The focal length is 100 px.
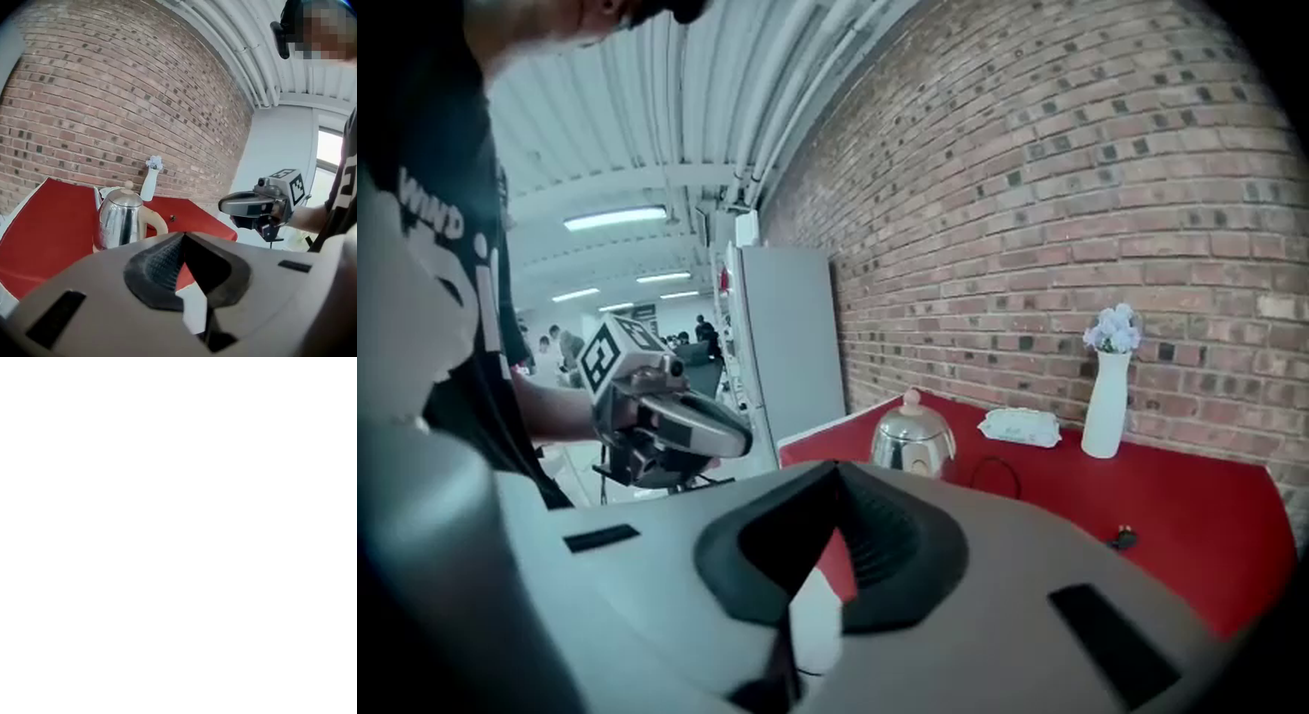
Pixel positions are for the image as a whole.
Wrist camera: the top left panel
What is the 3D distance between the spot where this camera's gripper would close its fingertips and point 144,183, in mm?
684

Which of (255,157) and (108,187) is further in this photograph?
(255,157)

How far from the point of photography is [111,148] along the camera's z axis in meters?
0.615

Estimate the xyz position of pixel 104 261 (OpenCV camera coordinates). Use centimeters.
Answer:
(-4.5, 5.1, 4.7)

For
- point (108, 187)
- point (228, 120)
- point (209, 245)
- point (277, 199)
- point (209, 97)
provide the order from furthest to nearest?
point (228, 120) → point (209, 97) → point (108, 187) → point (277, 199) → point (209, 245)

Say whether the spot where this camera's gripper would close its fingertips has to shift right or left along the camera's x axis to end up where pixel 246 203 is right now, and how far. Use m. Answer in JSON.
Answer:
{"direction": "right", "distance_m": 0.110}

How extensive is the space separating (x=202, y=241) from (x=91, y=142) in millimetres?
777

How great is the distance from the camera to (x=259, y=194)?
191 mm

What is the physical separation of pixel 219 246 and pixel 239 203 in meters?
0.121

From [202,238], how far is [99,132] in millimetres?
770

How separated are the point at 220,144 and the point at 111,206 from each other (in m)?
1.311

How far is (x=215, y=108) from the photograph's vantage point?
3.312 ft

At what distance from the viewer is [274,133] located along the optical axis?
4.255ft

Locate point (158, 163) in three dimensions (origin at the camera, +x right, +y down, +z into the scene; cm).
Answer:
(-14.1, -10.7, 73.5)

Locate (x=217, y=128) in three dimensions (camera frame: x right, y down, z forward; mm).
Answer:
(461, -590, 1120)

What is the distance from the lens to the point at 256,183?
1.428 m

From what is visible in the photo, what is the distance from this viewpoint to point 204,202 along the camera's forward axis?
4.516ft

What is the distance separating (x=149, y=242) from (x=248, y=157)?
6.540 ft

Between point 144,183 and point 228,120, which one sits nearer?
point 144,183

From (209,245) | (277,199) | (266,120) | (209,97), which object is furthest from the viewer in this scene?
(266,120)

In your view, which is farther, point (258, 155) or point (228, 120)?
point (258, 155)

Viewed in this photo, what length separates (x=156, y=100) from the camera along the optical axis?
0.670 meters

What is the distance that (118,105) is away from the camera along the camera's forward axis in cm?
55.1

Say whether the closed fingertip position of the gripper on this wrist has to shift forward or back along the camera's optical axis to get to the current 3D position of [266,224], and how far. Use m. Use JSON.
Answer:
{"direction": "forward", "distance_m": 0.062}

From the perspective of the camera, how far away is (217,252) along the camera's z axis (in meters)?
0.066

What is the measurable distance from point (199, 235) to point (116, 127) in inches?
29.93

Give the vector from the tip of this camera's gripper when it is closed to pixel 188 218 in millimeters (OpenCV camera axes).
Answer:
(59, 231, 602)
